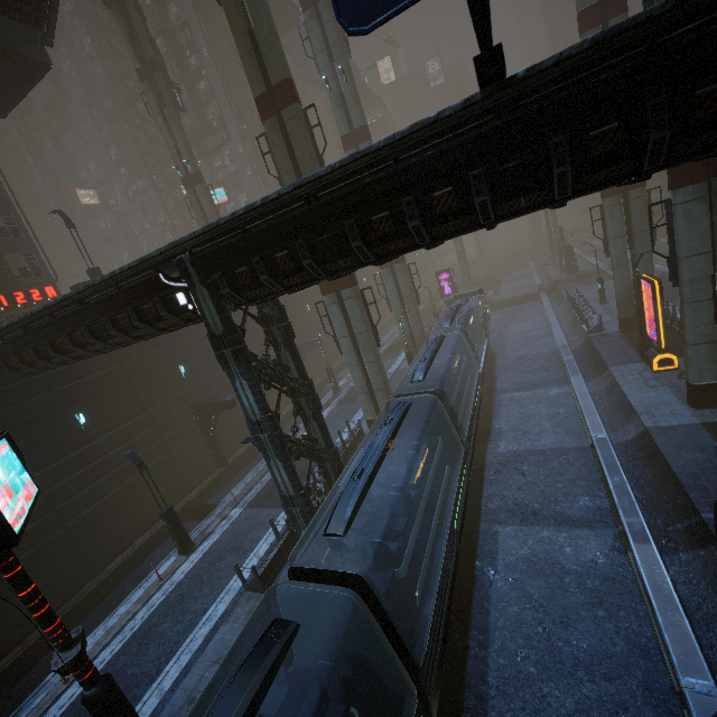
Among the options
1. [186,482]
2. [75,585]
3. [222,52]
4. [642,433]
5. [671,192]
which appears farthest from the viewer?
[222,52]

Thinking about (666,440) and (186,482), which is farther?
(186,482)

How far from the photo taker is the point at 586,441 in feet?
56.7

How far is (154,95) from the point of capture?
3011 centimetres

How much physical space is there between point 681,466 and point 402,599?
11420 mm

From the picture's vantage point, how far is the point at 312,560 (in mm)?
13242

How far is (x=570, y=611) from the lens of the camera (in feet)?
34.7

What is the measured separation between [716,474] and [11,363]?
2736 cm

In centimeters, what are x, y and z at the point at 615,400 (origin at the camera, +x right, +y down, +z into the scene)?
(1350, 221, 1883)

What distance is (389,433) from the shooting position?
36.6 feet

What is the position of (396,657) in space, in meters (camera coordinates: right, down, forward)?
(0.73, 5.79, 6.95)

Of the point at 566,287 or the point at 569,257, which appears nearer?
the point at 566,287

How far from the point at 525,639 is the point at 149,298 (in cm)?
1515

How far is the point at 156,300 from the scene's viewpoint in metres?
10.7

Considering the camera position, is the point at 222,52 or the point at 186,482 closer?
the point at 186,482

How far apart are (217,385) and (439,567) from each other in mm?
21437

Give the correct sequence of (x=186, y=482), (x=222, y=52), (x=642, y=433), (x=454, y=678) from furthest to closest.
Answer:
(x=222, y=52)
(x=186, y=482)
(x=642, y=433)
(x=454, y=678)

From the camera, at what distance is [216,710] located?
5.04 metres

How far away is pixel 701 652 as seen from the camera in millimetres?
8234

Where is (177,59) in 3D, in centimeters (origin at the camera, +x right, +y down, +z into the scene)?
(-2418, -3990, 4791)

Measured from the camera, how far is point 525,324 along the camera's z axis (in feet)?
122

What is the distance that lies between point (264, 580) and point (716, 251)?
70.1 ft

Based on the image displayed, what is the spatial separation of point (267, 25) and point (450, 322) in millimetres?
17373
